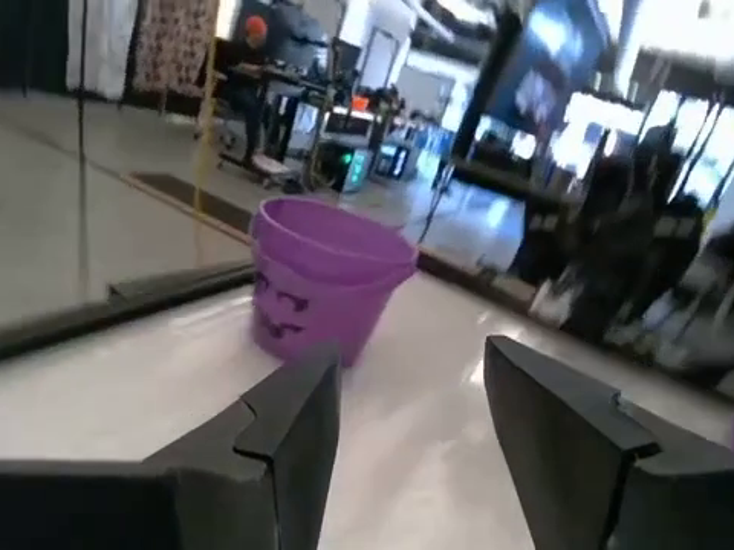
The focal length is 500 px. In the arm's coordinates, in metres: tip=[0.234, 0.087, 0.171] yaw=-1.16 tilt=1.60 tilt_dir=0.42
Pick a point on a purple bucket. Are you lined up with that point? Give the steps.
Purple bucket: at (331, 262)
Spot straight below the gripper: below the image
Offset right in the image ≈ -0.019 m
Offset up in the image ≈ 0.270 m
Image right, in the arm's axes = (cos(yaw), sin(yaw)) = (cos(-1.16), sin(-1.16)) = (0.399, -0.917)
Image up, in the arm's axes = (-sin(yaw), cos(yaw)) = (0.917, 0.399)
Move = offset right · image right + offset up · image up = -0.019 · (0.399, -0.917) + 0.270 · (0.917, 0.399) = (0.240, 0.125) m
Goal = tip + move = (0.234, 0.087) + (0.240, 0.125) = (0.474, 0.212) m
Length of the move = √(0.240² + 0.125²) = 0.271 m
Lined up (within 0.02 m)? 0.271 ≥ 0.02, so no
